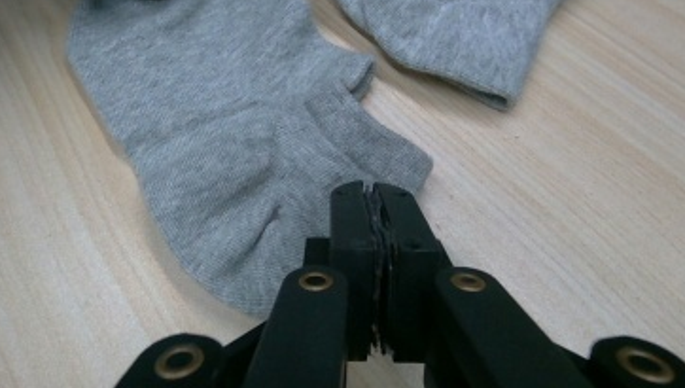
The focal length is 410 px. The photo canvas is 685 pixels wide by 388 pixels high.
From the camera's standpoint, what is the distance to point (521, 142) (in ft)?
0.430

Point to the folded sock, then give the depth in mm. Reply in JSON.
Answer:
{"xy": [451, 12], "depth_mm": 141}

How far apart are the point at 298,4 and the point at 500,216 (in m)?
0.100

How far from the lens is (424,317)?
72mm

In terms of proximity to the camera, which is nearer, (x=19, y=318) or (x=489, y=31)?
(x=19, y=318)

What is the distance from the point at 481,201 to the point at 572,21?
8.7cm

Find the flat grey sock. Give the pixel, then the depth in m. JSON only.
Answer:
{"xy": [226, 142], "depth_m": 0.107}

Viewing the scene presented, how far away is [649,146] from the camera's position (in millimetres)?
131

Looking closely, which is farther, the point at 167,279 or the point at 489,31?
the point at 489,31

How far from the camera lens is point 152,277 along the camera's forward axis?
0.364 feet

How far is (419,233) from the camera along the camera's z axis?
75mm

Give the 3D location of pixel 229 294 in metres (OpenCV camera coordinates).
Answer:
(-0.026, 0.023, 0.093)

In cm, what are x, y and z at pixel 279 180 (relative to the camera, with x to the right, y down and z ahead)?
(-1.6, -0.3, 10.4)

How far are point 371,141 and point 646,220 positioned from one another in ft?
0.276

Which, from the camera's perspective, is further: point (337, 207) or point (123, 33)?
point (123, 33)

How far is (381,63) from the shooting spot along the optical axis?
0.474 ft

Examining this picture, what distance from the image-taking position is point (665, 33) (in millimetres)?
152

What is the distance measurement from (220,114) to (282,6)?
54 mm

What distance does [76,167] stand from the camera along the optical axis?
0.411 ft
